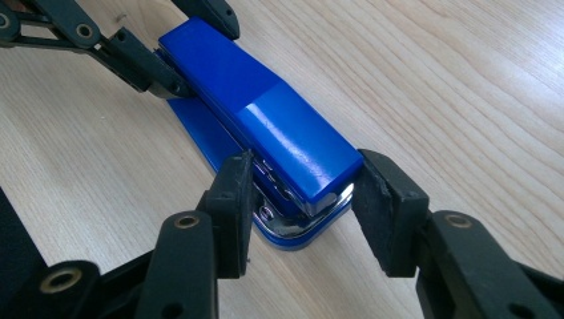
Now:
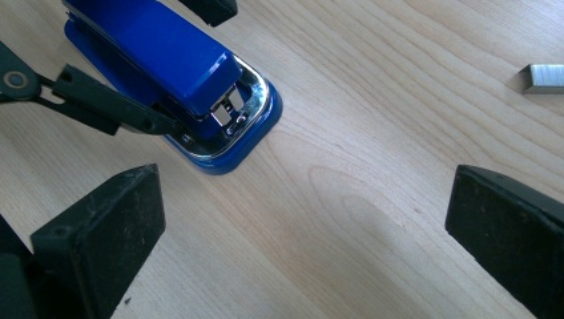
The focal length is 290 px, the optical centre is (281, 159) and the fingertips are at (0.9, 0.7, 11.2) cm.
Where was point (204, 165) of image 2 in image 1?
[276, 240]
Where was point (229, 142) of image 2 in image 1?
[308, 225]
